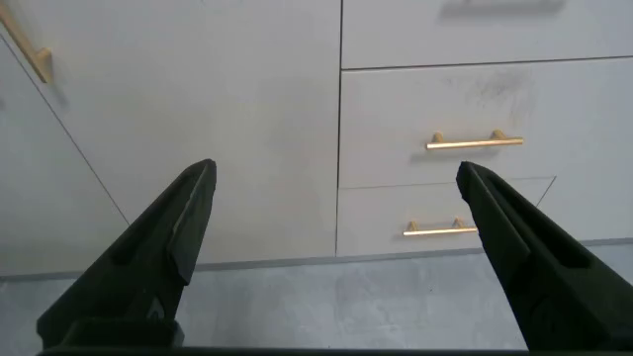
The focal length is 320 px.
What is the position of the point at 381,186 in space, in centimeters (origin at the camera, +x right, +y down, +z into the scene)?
(13.1, 1.8, 64.9)

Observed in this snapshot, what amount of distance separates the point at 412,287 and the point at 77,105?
73.3 cm

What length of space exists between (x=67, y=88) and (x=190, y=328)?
0.536 meters

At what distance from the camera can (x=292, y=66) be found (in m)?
0.448

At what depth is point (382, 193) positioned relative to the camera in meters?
0.665

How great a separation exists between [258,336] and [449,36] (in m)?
0.663

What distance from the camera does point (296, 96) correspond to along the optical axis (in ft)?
1.587

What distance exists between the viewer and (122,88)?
17.79 inches

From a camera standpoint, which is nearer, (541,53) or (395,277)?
(541,53)

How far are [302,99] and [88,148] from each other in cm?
35.2

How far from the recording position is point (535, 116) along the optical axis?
21.57 inches

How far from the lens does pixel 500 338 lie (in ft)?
2.302

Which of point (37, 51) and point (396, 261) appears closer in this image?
point (37, 51)

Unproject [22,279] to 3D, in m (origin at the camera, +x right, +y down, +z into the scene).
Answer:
(-0.725, 0.252, 0.799)

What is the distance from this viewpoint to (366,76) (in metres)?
0.466

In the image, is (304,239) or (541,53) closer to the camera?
(541,53)

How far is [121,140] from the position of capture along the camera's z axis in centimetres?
51.8

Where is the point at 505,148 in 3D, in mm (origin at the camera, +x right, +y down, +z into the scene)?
(350, -53, 595)

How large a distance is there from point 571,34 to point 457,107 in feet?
0.556

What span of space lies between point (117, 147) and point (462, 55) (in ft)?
1.802

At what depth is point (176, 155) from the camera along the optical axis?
1.803 ft
